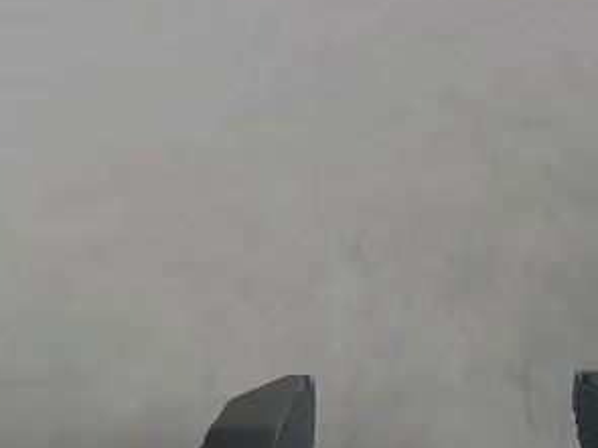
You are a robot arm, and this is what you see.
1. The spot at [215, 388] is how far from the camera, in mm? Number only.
139
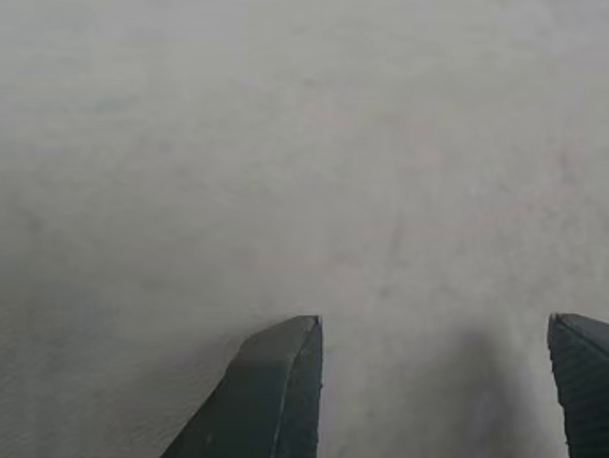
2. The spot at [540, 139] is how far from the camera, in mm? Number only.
142
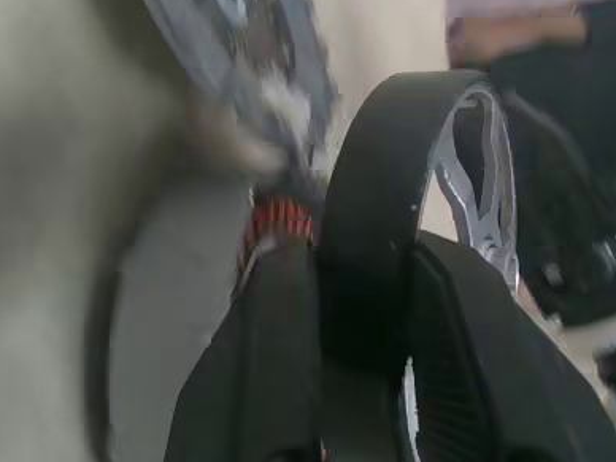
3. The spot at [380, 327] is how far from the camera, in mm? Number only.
88
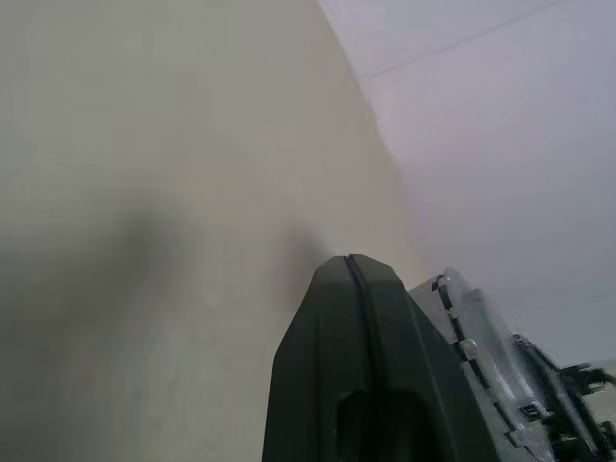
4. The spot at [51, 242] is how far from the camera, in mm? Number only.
107
